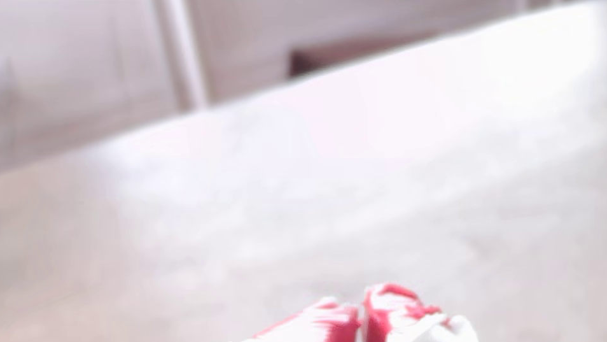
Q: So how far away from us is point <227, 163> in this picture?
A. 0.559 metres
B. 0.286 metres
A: A
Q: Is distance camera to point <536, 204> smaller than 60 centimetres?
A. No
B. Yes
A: B
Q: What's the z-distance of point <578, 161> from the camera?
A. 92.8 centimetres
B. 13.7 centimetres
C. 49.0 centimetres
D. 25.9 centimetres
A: C
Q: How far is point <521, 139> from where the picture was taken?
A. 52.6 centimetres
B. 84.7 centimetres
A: A
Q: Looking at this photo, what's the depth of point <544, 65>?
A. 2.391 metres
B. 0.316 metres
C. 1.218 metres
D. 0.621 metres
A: D
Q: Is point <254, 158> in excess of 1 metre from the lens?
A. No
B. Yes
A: A
